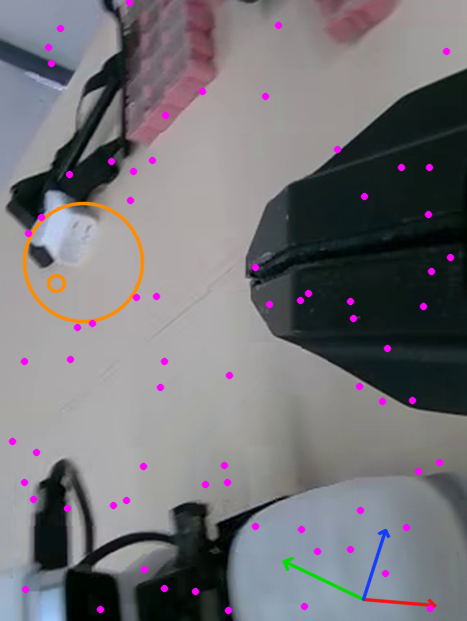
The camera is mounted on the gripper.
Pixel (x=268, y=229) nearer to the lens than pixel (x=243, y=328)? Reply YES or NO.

YES

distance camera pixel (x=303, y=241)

7.3 cm

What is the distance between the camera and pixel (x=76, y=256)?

60.7 cm

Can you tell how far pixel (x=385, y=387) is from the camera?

7.0 cm

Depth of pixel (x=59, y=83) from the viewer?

92.2 cm

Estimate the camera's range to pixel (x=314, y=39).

38.7 cm

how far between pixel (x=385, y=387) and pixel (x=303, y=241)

1.9 cm

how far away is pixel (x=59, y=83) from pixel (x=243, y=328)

69.1 cm

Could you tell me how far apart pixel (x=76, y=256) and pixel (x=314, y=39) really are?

31.5 cm

